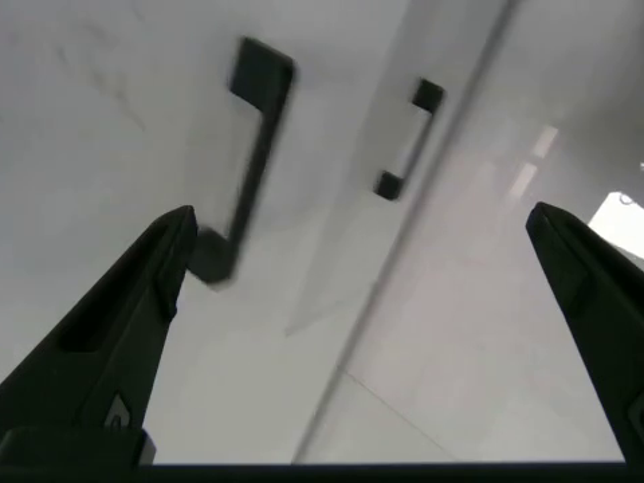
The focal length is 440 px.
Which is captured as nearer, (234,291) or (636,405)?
(636,405)

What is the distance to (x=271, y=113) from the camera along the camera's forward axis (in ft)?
0.541

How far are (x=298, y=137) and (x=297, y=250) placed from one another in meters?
0.082

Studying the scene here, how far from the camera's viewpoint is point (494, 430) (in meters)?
0.554

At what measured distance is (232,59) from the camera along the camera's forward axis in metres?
0.168

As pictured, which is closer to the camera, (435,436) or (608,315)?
(608,315)

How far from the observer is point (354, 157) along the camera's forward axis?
270 mm

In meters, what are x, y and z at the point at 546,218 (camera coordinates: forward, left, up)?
(0.114, -0.060, 0.006)

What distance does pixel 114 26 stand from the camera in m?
0.134

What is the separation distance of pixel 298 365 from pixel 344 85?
270 millimetres

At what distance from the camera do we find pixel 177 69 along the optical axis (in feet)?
0.509

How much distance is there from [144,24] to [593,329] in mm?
152

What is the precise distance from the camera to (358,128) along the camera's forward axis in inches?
10.04

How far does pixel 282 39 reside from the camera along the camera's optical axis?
0.181m

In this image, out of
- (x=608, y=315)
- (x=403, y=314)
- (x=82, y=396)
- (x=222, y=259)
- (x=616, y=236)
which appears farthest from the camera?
(x=403, y=314)

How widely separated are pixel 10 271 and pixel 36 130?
50 millimetres

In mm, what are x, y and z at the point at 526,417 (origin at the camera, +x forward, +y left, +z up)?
(526, -251, -217)

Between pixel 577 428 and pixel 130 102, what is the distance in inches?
22.17

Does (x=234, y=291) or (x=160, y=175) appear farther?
(x=234, y=291)

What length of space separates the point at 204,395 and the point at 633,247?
430mm

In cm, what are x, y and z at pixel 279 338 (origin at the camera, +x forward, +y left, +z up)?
(33.6, 3.2, -7.5)

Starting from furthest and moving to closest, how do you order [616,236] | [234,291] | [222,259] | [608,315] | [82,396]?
[616,236] → [234,291] → [222,259] → [608,315] → [82,396]

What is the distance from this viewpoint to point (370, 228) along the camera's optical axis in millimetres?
355
